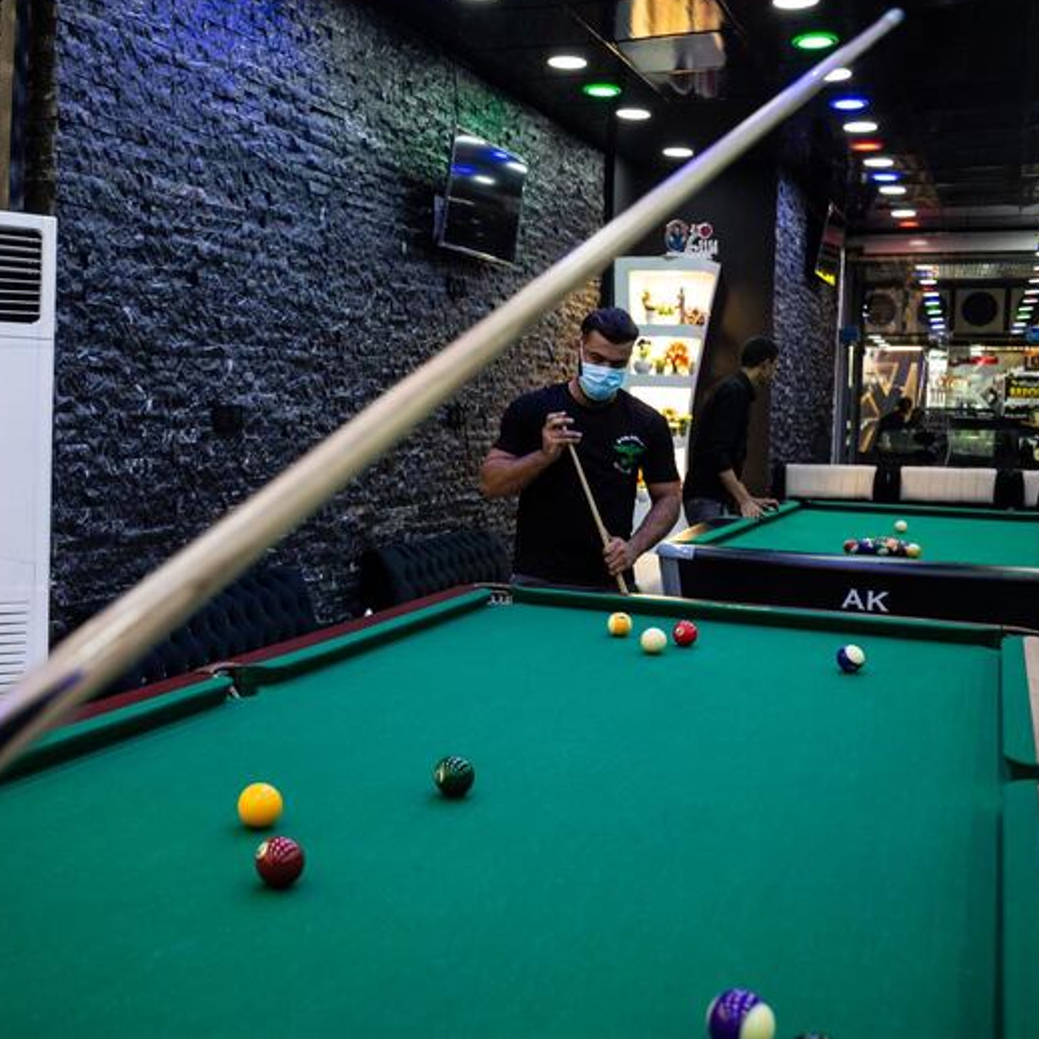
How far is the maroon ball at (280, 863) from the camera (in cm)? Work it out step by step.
Endpoints: (279, 835), (279, 890)
Physical size ≈ 5.9 cm
Size in pixels = 890 - 835 = 55 px
Focal length ≈ 1230 px
Depth = focal length · physical size / size in pixels = 1230 · 5.9 / 55 = 131.9 cm
